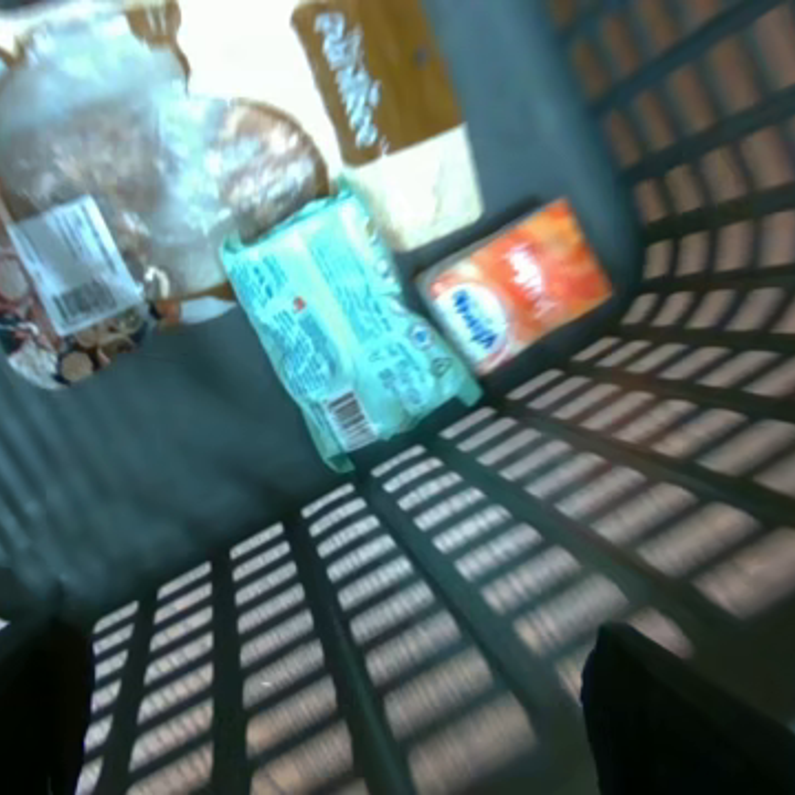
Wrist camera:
Query: If a cloth were dragged sideways across the view toward the right, which would be the final one it met, the orange-red packet seen at (x=517, y=290) or the teal packet seen at (x=352, y=321)?
Result: The orange-red packet
Query: Two claims: the orange-red packet seen at (x=517, y=290) is to the left of the teal packet seen at (x=352, y=321), or the orange-red packet seen at (x=517, y=290) is to the right of the teal packet seen at (x=352, y=321), from the camera's view. Which direction appears in the false claim: right or left?
Result: Left
